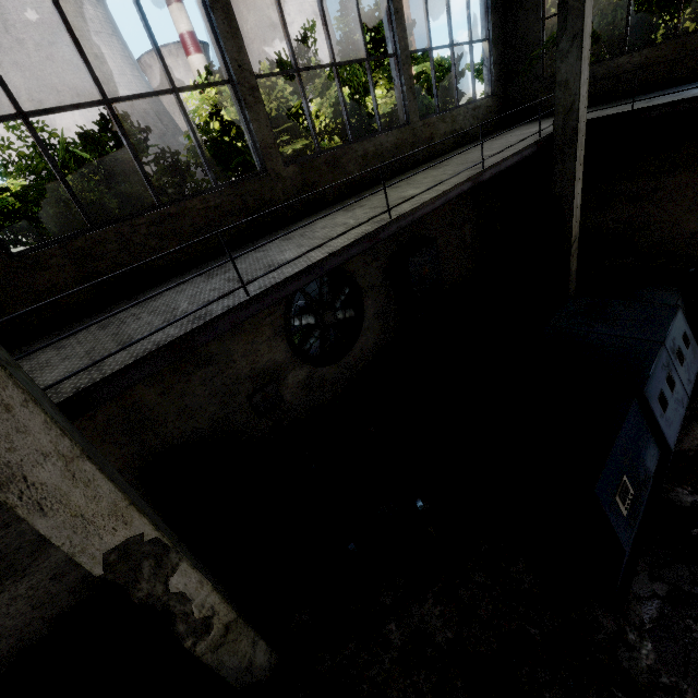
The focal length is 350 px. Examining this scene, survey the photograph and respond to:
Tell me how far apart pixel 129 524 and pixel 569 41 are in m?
9.94

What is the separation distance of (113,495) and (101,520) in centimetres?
19

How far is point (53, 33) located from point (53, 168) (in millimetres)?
73494

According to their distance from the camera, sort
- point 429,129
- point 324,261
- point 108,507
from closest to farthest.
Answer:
point 108,507, point 324,261, point 429,129

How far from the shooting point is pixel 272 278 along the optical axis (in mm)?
3840

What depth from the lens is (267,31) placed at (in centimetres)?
7556

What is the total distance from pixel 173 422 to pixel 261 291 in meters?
3.45

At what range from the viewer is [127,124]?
16547mm

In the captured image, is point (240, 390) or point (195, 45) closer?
point (240, 390)

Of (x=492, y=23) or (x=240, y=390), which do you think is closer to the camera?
(x=240, y=390)

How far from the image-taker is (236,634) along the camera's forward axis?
364cm

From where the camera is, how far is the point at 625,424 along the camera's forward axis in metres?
3.82

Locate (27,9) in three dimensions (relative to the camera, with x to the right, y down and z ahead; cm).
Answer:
(-4415, -4669, 4797)

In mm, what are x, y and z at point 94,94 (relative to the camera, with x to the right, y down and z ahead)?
(-38765, -38765, 53125)

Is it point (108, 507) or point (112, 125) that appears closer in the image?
point (108, 507)

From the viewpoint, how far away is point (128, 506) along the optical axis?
263cm

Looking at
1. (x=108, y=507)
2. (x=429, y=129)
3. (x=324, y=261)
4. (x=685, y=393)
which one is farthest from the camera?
(x=429, y=129)

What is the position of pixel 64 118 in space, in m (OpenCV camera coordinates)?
(-42.59, -34.58, 52.31)

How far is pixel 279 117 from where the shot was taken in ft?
37.4

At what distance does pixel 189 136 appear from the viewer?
39.4 feet

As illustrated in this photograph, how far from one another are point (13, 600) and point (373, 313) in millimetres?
7695

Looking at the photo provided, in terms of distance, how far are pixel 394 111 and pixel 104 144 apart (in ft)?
41.0

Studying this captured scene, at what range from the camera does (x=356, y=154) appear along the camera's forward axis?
23.4 ft
